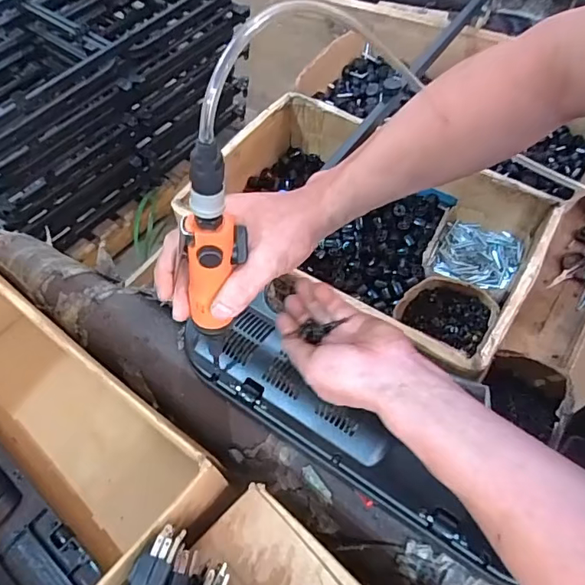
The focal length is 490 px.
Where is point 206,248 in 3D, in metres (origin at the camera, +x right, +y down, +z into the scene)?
(-0.066, -0.034, 0.375)

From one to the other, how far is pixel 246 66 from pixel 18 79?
32.11 inches

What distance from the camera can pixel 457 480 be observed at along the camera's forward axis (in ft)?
1.25

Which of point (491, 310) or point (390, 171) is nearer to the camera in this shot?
point (390, 171)

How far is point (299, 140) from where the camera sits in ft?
3.25

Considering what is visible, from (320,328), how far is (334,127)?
1.737ft

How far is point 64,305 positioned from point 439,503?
528 millimetres

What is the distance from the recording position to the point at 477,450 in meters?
0.38

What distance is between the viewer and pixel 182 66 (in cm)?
169.9

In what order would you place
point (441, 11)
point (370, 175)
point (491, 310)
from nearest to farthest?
point (370, 175) → point (491, 310) → point (441, 11)

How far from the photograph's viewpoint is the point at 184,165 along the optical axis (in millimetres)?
1867

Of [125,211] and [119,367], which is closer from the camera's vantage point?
[119,367]

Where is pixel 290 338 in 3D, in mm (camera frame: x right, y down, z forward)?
(-2, 48, 517)

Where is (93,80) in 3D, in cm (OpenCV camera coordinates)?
(-57.2, -60.8, 141.3)

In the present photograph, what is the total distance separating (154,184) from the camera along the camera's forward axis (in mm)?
1815

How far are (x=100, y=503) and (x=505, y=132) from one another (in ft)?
2.31

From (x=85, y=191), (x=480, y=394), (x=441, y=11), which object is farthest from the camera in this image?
(x=85, y=191)

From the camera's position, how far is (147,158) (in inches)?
66.17

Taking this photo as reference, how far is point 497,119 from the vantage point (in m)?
0.42

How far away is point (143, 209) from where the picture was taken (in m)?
1.79

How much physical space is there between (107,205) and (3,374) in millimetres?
1050

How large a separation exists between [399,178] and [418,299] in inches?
16.72

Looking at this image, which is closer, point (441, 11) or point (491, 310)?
point (491, 310)
